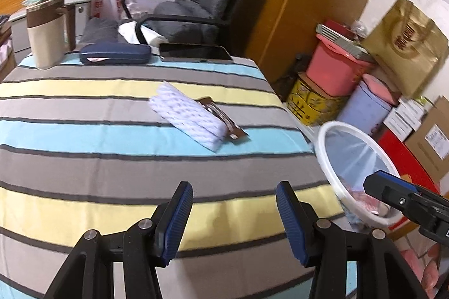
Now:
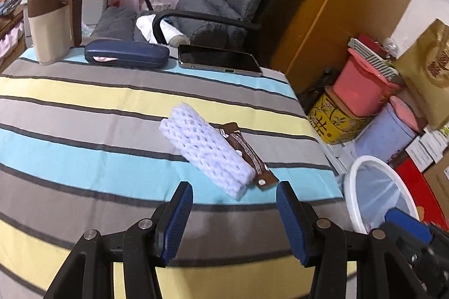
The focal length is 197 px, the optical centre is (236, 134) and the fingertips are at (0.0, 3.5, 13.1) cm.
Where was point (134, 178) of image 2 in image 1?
[131, 141]
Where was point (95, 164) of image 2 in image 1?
[98, 134]
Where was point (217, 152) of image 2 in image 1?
[194, 113]
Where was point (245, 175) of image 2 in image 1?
[217, 127]
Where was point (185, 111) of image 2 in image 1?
[168, 88]
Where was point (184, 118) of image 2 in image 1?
[167, 93]
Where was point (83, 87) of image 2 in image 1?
[82, 82]
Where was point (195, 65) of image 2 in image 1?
[174, 58]
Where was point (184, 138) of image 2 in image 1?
[168, 107]
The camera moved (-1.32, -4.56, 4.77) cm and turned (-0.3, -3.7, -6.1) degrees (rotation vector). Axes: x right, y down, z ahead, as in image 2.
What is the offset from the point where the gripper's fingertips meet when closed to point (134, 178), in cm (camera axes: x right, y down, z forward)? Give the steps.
Same point in image 1: (131, 141)
Lens distortion: too large to triangulate
Estimated depth ≈ 16.0 cm
Right of the camera ≈ -9.3 cm
Down from the camera ≈ 4.0 cm
From the fingertips = (right, down, depth) − fingertips = (-9.3, 4.0, 16.0) − (0.0, 3.5, 13.1) = (-9.3, 0.5, 2.9) cm
Between the fingers? no
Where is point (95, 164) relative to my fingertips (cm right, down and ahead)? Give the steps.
Same point in image 1: (98, 134)
Lens distortion: too large to triangulate
Estimated depth ≈ 15.1 cm
Right of the camera ≈ -13.3 cm
Down from the camera ≈ 2.8 cm
From the fingertips = (right, down, depth) − fingertips = (-13.3, 2.8, 15.1) − (0.0, 3.5, 13.1) = (-13.3, -0.7, 2.0) cm
Between the fingers? no
